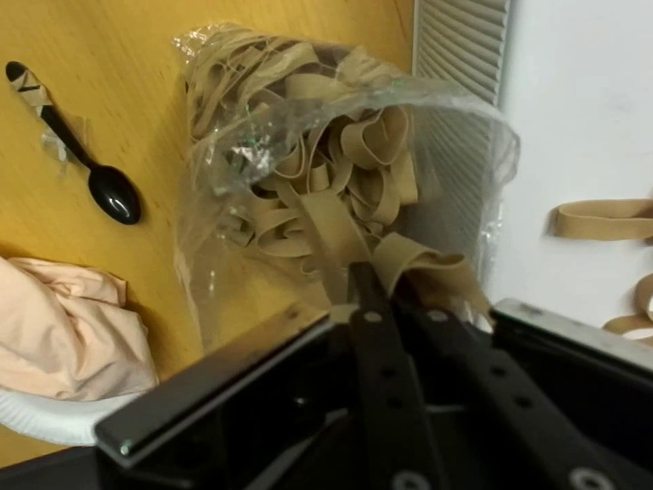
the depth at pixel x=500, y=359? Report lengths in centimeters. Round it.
11 centimeters
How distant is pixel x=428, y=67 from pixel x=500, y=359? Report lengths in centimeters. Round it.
30 centimeters
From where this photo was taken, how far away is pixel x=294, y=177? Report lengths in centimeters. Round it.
26 centimeters
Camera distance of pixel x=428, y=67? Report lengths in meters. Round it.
0.37 meters
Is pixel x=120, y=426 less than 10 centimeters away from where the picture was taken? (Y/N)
Y
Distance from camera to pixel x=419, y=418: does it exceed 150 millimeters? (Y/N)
N
